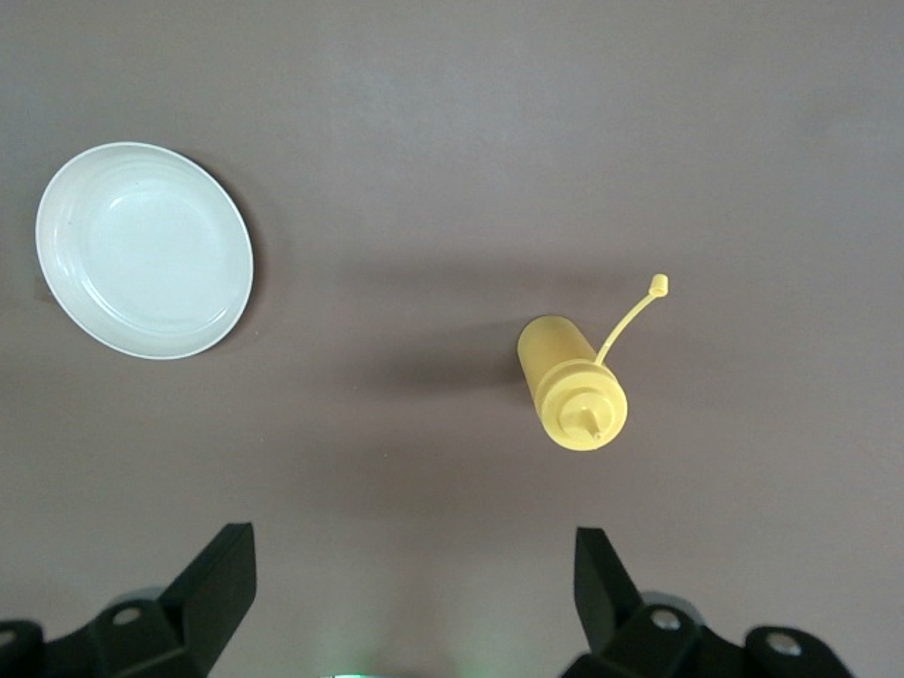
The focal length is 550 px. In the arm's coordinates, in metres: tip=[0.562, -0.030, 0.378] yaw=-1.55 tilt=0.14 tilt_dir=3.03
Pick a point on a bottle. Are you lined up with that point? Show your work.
Bottle: pixel (572, 382)
Where the gripper would land: (447, 303)
Offset right in the picture ~ 0.090 m
Offset up in the picture ~ -0.026 m
Picture right, in the arm's axes = (cos(yaw), sin(yaw)) = (cos(-1.55), sin(-1.55)) = (0.021, -1.000)
Picture up, in the arm's axes = (-sin(yaw), cos(yaw)) = (1.000, 0.021)
Move = offset right * picture right + offset up * picture up = 0.090 * (0.021, -1.000) + (-0.026) * (1.000, 0.021) = (-0.024, -0.091) m
Target = tip + move = (0.562, -0.030) + (-0.024, -0.091) = (0.538, -0.121) m
Distance to move = sqrt((-0.024)**2 + (-0.091)**2) = 0.094 m
Lined up (within 0.02 m)? 0.094 >= 0.02, so no
